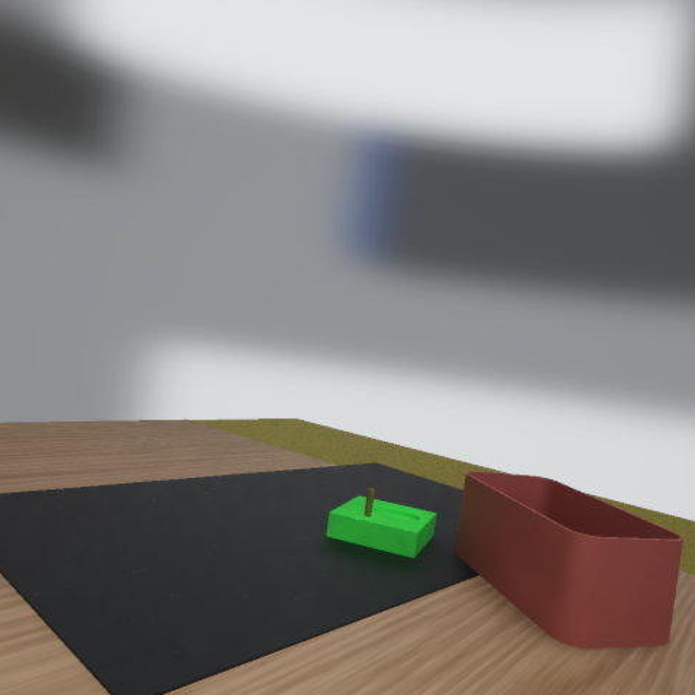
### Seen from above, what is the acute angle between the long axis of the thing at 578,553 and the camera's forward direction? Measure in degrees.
Around 15 degrees

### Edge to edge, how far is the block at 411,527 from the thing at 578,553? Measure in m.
Around 0.033 metres

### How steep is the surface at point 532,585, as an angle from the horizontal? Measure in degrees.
Around 90 degrees

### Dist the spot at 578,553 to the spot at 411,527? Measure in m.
Around 0.207 metres

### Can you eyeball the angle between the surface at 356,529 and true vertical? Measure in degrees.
Around 0 degrees

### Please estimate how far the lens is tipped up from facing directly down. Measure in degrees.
Around 90 degrees

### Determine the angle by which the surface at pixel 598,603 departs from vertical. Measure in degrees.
Around 0 degrees

